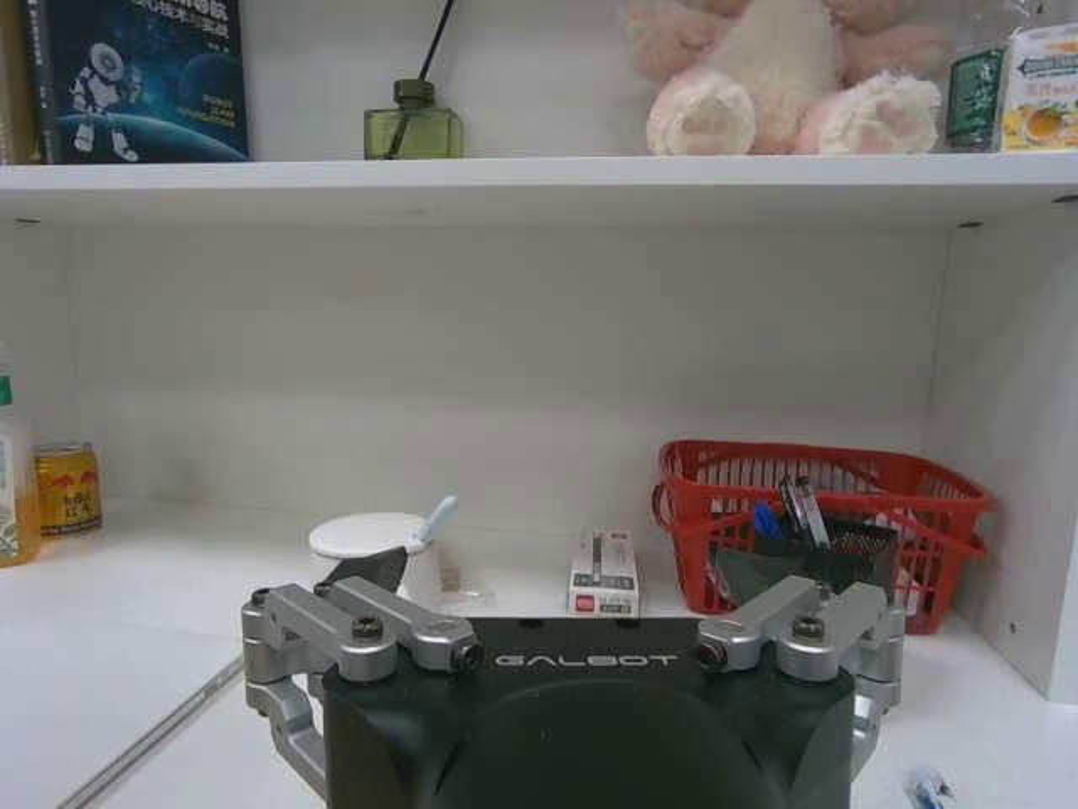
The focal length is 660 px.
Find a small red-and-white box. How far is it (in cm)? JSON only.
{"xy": [602, 573], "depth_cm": 56.2}
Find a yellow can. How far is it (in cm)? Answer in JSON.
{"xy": [68, 487], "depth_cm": 65.6}
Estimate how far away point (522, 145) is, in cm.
66.4
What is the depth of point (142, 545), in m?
0.65
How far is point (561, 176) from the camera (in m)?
0.43
